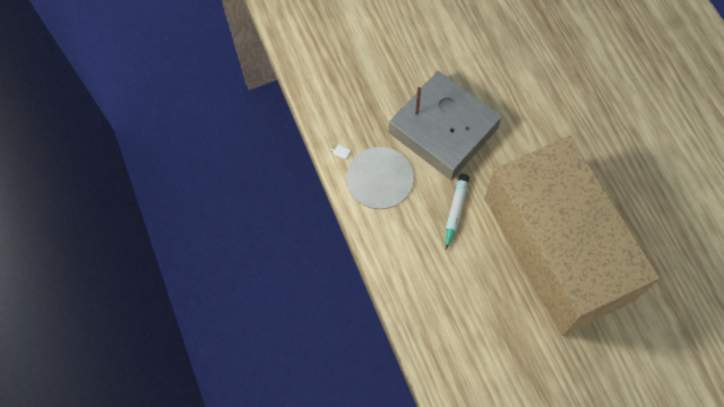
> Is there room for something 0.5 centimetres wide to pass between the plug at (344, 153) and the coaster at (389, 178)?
Yes
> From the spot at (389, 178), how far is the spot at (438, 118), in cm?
10.3 centimetres
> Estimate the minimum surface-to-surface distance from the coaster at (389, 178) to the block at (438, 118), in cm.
1.4 centimetres
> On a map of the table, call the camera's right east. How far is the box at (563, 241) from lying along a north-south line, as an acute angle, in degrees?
22°
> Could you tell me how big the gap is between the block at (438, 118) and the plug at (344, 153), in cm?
5.9 centimetres
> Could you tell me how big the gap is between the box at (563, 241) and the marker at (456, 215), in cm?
2.5 centimetres
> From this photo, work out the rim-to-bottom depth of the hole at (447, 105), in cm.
0.5 centimetres
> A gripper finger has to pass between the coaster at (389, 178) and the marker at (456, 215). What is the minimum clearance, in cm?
5.7 centimetres
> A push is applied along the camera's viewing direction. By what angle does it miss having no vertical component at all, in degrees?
68°
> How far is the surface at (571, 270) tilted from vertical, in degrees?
90°
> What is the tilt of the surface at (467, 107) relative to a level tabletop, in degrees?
0°
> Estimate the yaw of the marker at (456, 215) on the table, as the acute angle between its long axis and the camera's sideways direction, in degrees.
74°
